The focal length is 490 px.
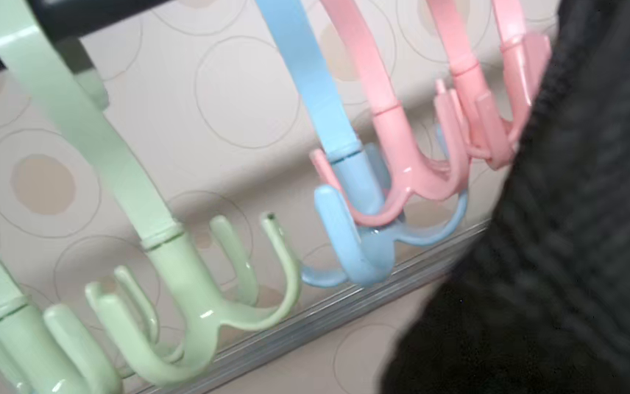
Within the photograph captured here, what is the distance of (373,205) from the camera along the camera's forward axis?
0.608 ft

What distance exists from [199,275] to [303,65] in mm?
80

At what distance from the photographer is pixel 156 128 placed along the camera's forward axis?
0.562 meters

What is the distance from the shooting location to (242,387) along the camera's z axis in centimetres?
62.2

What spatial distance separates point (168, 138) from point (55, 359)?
394 mm

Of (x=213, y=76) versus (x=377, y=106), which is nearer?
(x=377, y=106)

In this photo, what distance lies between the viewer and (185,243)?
19.3 cm

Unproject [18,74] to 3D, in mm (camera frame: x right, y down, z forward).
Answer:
(-82, -32, 171)

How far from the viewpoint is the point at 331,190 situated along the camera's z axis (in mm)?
157

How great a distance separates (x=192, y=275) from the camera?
0.191 meters

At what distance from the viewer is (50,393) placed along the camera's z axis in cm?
18.6

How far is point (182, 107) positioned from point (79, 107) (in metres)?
0.390

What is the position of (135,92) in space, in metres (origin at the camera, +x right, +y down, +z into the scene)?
(-0.168, -0.092, 0.556)

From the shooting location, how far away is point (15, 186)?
57.5 centimetres

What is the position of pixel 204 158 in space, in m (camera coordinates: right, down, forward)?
(-0.108, -0.034, 0.567)

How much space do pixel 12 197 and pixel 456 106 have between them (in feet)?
1.735

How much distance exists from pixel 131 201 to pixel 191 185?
1.275 ft

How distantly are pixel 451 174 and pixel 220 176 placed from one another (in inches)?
16.65

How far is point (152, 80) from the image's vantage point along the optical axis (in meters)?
0.553

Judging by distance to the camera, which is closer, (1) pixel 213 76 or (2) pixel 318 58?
(2) pixel 318 58
